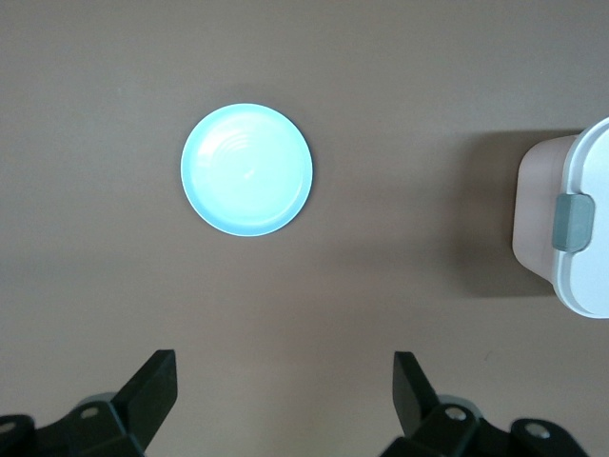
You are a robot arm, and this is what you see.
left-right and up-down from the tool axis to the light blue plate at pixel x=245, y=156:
7.8 cm left and 13.8 cm up.
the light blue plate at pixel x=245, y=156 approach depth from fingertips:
37.6 cm.
